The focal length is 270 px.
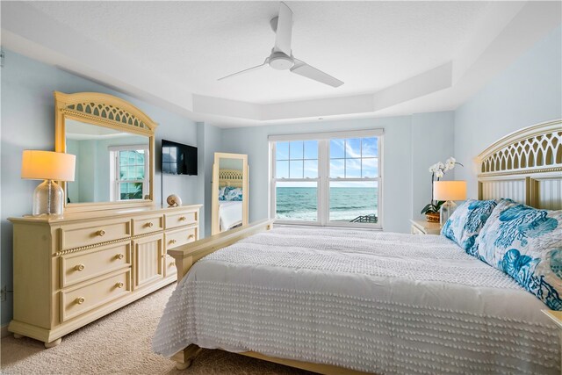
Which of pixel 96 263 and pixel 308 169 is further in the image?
pixel 308 169

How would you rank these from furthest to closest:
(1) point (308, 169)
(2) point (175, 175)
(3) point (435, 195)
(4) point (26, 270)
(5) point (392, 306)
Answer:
(1) point (308, 169)
(2) point (175, 175)
(3) point (435, 195)
(4) point (26, 270)
(5) point (392, 306)

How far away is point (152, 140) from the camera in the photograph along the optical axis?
3414 millimetres

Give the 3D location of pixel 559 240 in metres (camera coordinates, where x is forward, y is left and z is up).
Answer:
(1.19, -1.22, -0.23)

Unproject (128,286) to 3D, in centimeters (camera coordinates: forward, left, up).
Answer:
(261, 146, -95)

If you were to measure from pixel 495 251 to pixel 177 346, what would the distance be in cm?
191

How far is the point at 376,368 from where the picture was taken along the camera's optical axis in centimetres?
132

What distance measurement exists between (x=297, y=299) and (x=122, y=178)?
2.52 metres

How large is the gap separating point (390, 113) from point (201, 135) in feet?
9.85

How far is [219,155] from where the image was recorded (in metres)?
4.56

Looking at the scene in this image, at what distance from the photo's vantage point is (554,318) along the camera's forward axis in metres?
0.93

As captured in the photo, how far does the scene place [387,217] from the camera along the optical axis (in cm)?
425

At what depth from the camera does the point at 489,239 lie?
163 centimetres

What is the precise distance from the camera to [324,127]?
4.54 metres

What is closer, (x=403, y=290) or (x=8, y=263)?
(x=403, y=290)

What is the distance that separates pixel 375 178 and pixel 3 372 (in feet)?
14.8

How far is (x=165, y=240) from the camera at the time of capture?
3.04 meters

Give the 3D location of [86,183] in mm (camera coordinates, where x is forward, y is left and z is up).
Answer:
(2641, 1891, 43)

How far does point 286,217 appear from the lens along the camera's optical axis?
500 cm

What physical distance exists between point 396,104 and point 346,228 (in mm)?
2075

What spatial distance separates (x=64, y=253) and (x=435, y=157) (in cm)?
435

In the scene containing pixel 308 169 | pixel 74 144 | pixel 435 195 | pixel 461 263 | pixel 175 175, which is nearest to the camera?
pixel 461 263
